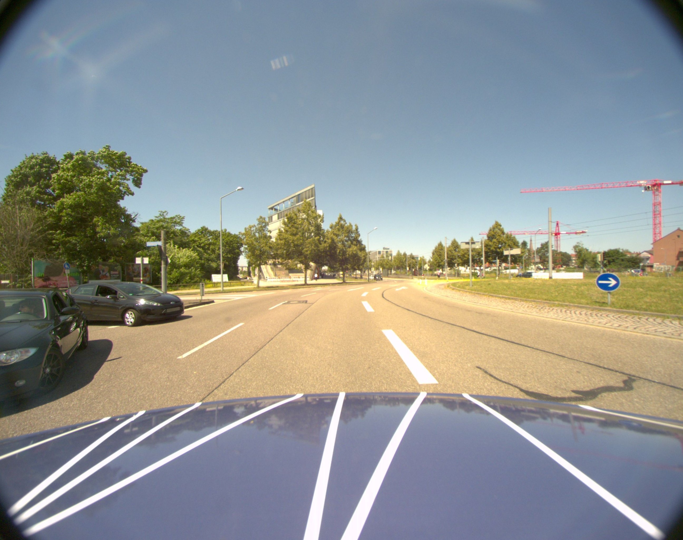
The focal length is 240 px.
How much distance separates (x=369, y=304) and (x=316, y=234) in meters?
28.1

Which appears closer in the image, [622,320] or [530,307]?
[622,320]

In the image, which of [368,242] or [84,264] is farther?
[368,242]

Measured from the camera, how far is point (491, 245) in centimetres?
6265

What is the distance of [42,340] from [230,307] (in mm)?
9352

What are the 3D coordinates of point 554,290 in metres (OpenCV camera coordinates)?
(11.78, 0.99, 13.38)

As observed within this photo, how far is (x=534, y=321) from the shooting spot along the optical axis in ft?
23.5

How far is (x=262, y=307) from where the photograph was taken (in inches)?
482

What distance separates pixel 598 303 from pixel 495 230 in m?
63.3

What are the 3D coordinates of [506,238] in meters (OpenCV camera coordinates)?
(41.27, -8.50, 60.35)

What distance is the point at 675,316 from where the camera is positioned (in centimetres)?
630

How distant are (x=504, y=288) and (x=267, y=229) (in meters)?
24.8

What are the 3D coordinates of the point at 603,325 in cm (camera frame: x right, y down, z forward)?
(674, 136, 622)

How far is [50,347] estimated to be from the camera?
3589 millimetres

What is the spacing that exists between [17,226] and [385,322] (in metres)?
33.0

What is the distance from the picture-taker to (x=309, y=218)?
35.5m

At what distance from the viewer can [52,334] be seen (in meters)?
3.69

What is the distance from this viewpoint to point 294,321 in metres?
8.28

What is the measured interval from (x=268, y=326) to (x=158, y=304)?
3.85 m

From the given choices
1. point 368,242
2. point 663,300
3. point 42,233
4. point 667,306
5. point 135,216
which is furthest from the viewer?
point 368,242

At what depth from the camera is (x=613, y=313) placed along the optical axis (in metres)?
7.15

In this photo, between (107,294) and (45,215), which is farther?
(45,215)

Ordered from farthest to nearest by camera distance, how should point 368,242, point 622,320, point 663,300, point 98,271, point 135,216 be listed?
point 368,242 > point 135,216 > point 98,271 > point 663,300 > point 622,320
